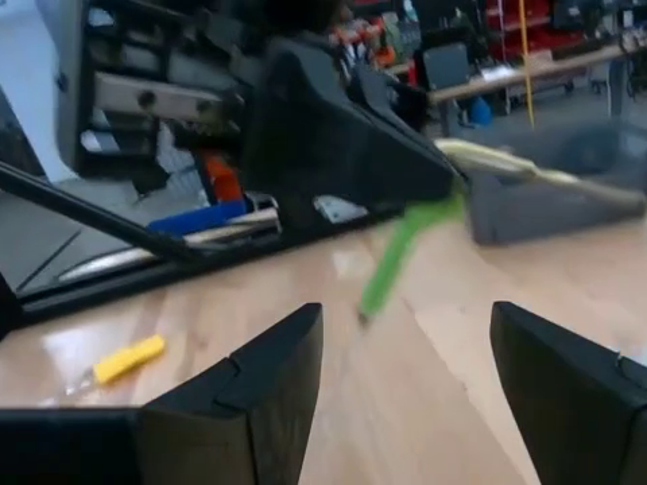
**Question:** Check: the spot at (x=442, y=298) nearer than 0.9 meters to camera?
**Answer:** Yes.

**Question:** The spot at (x=587, y=170) — depth?
**Answer:** Approx. 0.525 meters.

**Question:** How far does the spot at (x=76, y=159) lie from the point of view of this shot?
**Answer:** Approx. 0.145 meters.

**Question:** Tell me how far it is between the spot at (x=76, y=159) and the spot at (x=14, y=348).
**Answer:** Approx. 0.447 meters.

**Question:** What's the distance to the spot at (x=384, y=125) from the camera position?
**Answer:** Approx. 0.160 meters.

**Question:** Depth estimate for the spot at (x=364, y=435), please.
**Answer:** Approx. 0.263 meters.

**Question:** What's the camera's distance to the spot at (x=14, y=348)?
**Answer:** Approx. 0.491 meters.

**Question:** Measure the spot at (x=364, y=435) to the spot at (x=587, y=170), straight line.
**Answer:** Approx. 0.455 meters.

